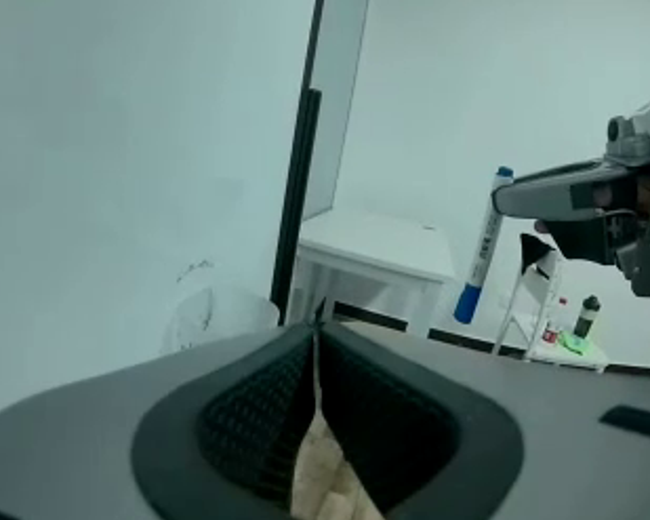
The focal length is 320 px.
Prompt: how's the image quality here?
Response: It's a bit soft and low-res, with a greenish-blue tint.

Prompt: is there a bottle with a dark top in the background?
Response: Yes, on the right

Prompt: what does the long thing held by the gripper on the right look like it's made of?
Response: Plastic, by the look of it

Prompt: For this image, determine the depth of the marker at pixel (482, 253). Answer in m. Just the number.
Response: 0.257

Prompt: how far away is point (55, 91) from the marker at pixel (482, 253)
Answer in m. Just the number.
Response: 0.302

